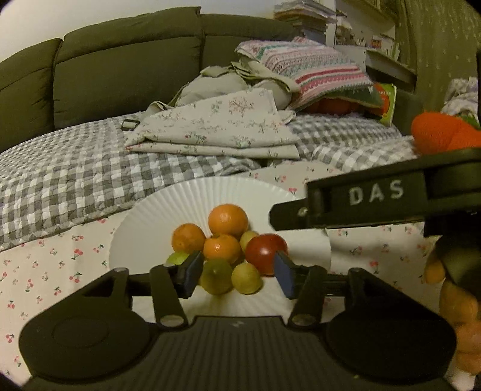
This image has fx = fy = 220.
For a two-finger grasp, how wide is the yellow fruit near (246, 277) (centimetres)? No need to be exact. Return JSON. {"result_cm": 2}
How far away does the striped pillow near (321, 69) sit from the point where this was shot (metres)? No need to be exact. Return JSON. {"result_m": 0.49}
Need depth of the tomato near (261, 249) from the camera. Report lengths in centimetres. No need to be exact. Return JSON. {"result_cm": 19}
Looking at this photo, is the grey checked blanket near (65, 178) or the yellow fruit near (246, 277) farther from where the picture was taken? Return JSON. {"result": "grey checked blanket"}
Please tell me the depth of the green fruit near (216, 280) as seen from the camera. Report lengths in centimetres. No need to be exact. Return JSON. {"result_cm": 17}
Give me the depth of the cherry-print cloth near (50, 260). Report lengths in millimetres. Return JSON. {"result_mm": 205}
